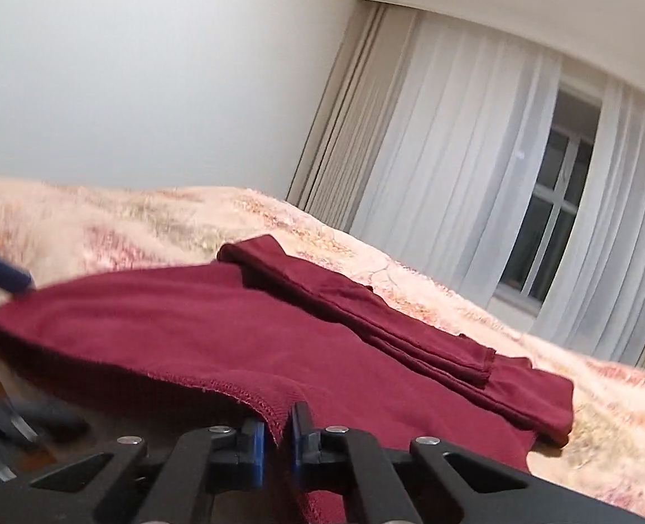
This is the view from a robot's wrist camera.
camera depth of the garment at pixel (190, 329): 1 foot
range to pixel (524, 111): 9 feet
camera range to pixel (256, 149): 8 feet
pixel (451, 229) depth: 9 feet
